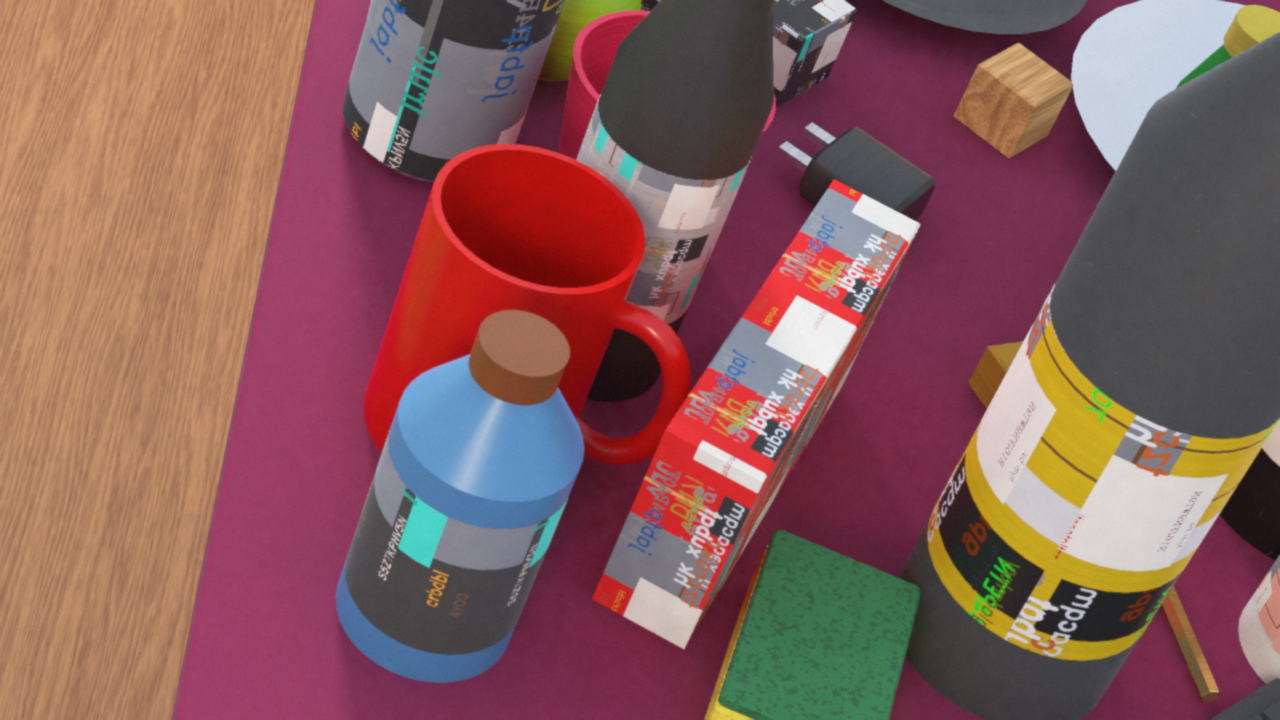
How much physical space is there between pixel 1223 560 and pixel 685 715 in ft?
0.872

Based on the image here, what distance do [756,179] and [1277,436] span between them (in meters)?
0.252

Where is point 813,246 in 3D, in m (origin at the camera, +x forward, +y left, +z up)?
(1.031, -0.065, 0.042)

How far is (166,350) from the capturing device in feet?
7.439

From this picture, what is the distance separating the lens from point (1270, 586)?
106.5cm

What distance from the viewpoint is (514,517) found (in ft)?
2.925

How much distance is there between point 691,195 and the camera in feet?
3.285

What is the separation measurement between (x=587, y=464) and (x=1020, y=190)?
30.9 centimetres

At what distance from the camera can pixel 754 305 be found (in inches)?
39.20

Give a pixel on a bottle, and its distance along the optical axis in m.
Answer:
[463, 505], 0.886 m

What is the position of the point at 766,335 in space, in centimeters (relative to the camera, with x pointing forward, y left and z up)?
(98.6, -4.5, 0.9)

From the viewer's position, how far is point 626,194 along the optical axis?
1.004 metres

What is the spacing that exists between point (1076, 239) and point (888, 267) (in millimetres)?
231

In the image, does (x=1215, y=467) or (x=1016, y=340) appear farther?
(x=1016, y=340)

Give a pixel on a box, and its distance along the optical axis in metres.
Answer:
(753, 414), 0.953 metres

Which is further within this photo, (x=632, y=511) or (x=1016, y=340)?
(x=1016, y=340)

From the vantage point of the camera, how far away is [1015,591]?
0.970 m

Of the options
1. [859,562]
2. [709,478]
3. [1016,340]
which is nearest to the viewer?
[709,478]

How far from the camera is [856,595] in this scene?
3.257ft
